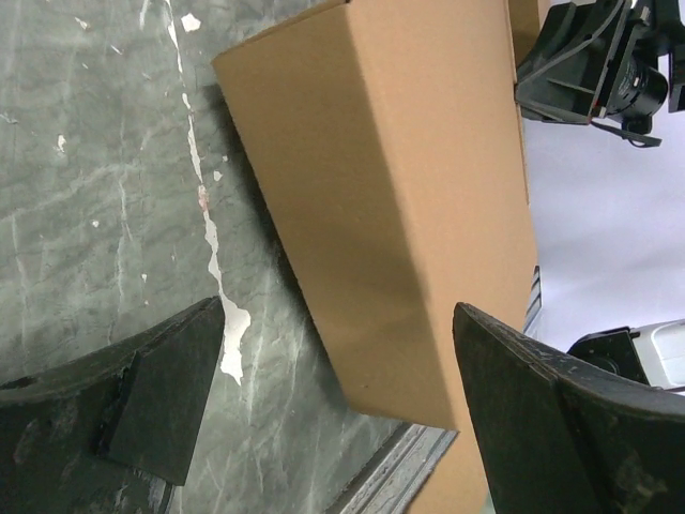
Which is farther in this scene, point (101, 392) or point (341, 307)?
point (341, 307)

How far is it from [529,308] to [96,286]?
2.142ft

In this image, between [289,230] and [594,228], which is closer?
[289,230]

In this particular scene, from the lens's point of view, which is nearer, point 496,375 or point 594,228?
point 496,375

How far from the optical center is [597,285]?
2.203ft

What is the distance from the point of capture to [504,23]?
0.311m

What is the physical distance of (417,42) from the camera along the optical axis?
16.5cm

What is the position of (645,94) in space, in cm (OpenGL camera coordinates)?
(29.4, 15.9, -39.9)

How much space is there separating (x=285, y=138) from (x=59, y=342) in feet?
0.334

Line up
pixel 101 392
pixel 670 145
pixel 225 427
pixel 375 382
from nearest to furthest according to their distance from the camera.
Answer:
pixel 101 392
pixel 225 427
pixel 375 382
pixel 670 145

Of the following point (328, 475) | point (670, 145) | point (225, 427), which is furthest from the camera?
point (670, 145)

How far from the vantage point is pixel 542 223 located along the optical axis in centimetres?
69.4

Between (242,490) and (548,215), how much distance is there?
2.143 ft

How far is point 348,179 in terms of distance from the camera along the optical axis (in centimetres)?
15.5

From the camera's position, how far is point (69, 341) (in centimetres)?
13.1

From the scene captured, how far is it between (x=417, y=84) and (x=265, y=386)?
150 millimetres

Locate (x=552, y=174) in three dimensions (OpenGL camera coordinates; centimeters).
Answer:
(33.9, 13.8, -66.6)

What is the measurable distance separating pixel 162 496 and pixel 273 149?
11.9 cm

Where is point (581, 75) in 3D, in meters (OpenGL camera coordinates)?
(0.204, 0.156, -0.352)

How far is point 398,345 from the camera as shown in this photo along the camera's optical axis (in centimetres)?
18.9

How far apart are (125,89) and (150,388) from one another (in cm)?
10.7

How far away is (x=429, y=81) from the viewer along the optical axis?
17.6 centimetres

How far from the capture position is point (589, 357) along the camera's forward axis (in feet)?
1.360
